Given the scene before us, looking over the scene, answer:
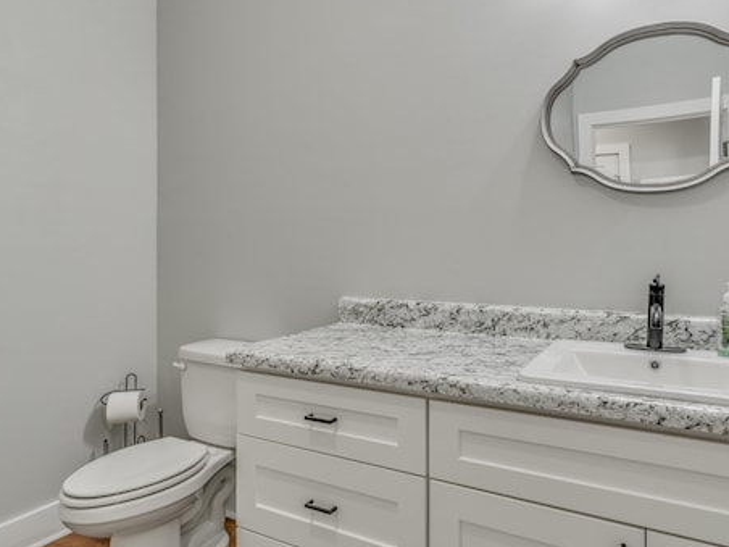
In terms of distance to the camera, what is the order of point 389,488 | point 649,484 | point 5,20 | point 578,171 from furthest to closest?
point 5,20 → point 578,171 → point 389,488 → point 649,484

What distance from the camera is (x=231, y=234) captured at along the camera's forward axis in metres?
2.22

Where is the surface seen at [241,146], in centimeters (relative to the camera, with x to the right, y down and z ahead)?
(-53, -57, 216)

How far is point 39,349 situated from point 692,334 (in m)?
2.38

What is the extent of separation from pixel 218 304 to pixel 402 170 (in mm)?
1106

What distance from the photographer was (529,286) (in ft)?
4.87

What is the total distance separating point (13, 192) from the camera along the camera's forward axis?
2.01 meters

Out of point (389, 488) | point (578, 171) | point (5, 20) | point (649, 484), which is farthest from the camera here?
point (5, 20)

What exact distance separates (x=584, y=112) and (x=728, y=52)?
0.39 metres

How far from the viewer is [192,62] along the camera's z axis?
232cm

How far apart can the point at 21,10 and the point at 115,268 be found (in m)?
1.09

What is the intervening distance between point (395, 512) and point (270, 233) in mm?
1284

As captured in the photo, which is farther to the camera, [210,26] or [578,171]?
[210,26]

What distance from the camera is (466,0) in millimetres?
1538

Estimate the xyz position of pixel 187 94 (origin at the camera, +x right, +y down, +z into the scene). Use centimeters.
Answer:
(-83, -86, 235)

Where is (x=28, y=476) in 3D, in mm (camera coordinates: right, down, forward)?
(-1308, 794, 2106)

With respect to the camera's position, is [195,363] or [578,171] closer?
[578,171]

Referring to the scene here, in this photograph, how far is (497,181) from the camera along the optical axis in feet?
4.99

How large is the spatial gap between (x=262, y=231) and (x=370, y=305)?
2.10 feet

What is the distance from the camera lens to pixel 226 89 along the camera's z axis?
2.20 meters

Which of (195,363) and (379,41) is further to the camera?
(195,363)

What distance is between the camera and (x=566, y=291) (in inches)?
56.0

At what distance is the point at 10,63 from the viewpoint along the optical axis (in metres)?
1.97
